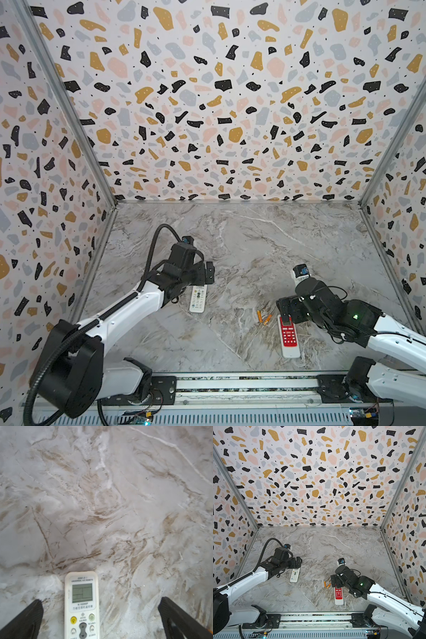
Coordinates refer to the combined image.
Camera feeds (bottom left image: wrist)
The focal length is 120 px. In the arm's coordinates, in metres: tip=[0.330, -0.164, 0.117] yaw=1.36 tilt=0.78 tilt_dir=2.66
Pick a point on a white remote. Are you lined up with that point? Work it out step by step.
White remote: at (82, 603)
Going straight down, the gripper lands at: (83, 592)
Error right in the image ≈ -0.002 m
Error up in the image ≈ -0.014 m
Image right, in the arm's axes = (cos(yaw), sin(yaw)) = (cos(1.36), sin(1.36)) = (0.209, 0.978)
Image up, in the arm's axes = (-sin(yaw), cos(yaw)) = (-0.978, 0.209)
Move = error right × image right + error up × image up = -0.002 × (0.209, 0.978) + (-0.014) × (-0.978, 0.209) = (0.013, -0.005) m
Goal = tip + move = (0.330, -0.164) + (0.013, -0.005) = (0.343, -0.169) m
Distance to move = √(0.013² + (-0.005)²) = 0.014 m
Lined up (within 0.02 m)? 0.014 < 0.02, so yes
